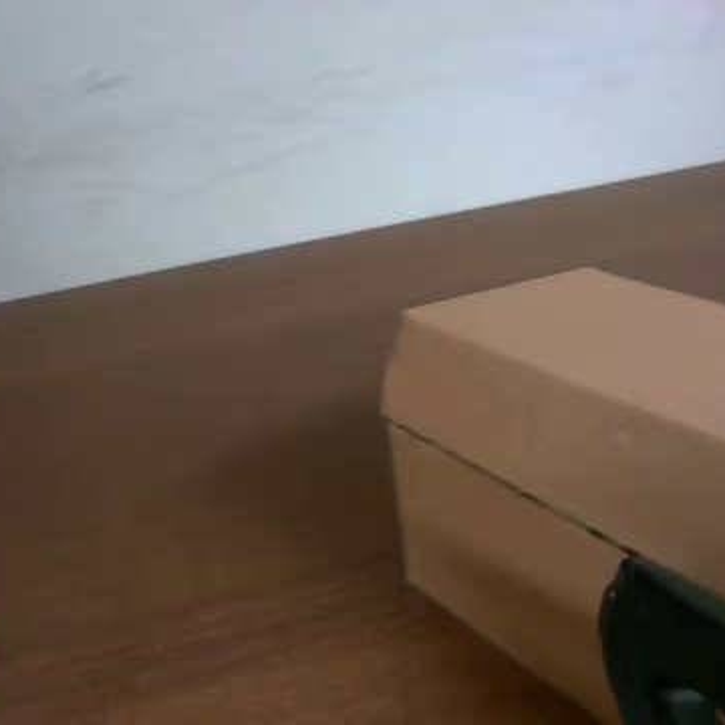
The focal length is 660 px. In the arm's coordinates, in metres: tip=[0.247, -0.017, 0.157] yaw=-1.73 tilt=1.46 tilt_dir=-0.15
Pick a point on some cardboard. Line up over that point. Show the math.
Cardboard: at (719, 431)
Going straight down, the gripper lands: below the image
Error right in the image ≈ 0.100 m
Error up in the image ≈ 0.062 m
Image right, in the arm's axes = (cos(yaw), sin(yaw)) = (cos(-1.73), sin(-1.73)) = (-0.159, -0.987)
Image up, in the arm's axes = (-sin(yaw), cos(yaw)) = (0.987, -0.159)
Move = error right × image right + error up × image up = 0.100 × (-0.159, -0.987) + 0.062 × (0.987, -0.159) = (0.045, -0.109) m
Goal = tip + move = (0.247, -0.017) + (0.045, -0.109) = (0.292, -0.126) m
Length of the move = √(0.045² + (-0.109)²) = 0.118 m
Already lined up (within 0.02 m)? 0.118 ≥ 0.02, so no
